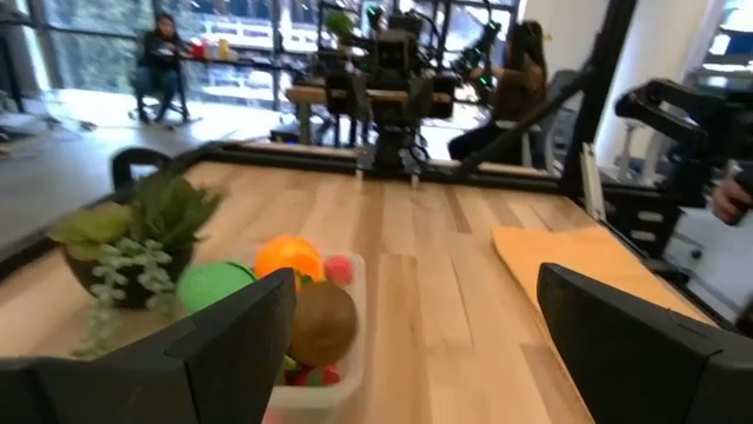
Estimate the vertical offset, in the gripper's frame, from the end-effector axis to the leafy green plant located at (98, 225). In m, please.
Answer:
down by 0.061 meters
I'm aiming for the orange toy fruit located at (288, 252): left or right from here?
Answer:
left
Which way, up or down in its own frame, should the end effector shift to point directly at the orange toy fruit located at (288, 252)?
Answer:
down
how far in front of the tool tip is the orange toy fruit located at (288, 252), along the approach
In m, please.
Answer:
0.161 meters
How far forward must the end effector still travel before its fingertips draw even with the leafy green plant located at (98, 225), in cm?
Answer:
19.8 centimeters
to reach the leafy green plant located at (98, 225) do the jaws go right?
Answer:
nope
